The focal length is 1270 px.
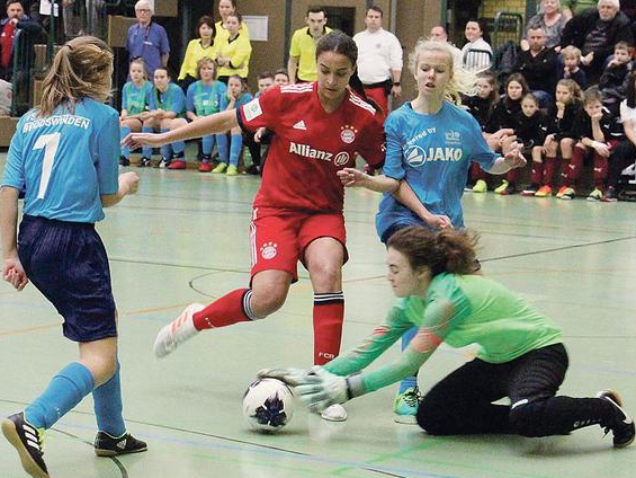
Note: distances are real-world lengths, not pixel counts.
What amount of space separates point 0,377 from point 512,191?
39.8ft

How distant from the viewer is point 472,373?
16.5ft

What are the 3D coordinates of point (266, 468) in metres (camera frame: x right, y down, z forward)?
(-0.18, 0.80, 4.44)

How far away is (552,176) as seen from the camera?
662 inches

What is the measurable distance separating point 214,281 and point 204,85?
35.8 feet

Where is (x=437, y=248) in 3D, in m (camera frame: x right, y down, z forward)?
(0.45, 0.04, 4.78)

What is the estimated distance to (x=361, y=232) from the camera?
38.1 ft

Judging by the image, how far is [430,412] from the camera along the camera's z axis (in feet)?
16.4

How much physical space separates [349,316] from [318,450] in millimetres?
2775

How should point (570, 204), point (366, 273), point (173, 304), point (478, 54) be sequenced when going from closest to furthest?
point (173, 304)
point (366, 273)
point (570, 204)
point (478, 54)

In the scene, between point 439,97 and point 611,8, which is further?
point 611,8

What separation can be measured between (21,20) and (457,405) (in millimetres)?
16878

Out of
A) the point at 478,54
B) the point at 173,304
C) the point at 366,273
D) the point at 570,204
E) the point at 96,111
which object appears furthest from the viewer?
the point at 478,54

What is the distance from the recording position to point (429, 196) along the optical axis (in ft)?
18.8

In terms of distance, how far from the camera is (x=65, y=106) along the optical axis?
439 centimetres

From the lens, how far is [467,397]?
501 centimetres

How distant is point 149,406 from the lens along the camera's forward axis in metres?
5.24

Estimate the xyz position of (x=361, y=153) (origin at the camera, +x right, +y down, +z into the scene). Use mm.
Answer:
(200, -388, 5795)

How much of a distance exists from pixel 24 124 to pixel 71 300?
25.1 inches

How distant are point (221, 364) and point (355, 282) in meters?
2.72

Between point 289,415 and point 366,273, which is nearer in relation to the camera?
point 289,415

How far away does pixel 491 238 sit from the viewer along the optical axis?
11516 mm

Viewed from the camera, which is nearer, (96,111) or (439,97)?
(96,111)
